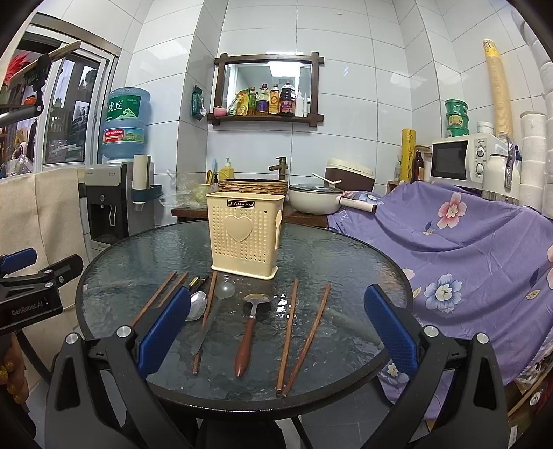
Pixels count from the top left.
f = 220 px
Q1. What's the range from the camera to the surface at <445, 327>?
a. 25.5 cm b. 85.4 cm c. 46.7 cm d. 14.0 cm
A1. c

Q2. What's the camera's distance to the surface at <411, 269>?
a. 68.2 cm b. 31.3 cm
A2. a

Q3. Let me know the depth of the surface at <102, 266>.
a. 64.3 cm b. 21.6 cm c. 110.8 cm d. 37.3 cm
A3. d

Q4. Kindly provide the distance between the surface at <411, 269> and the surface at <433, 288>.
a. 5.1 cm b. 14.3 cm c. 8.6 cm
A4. b

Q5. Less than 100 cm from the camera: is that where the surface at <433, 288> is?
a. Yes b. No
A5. a

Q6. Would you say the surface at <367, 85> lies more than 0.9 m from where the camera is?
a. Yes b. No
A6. a

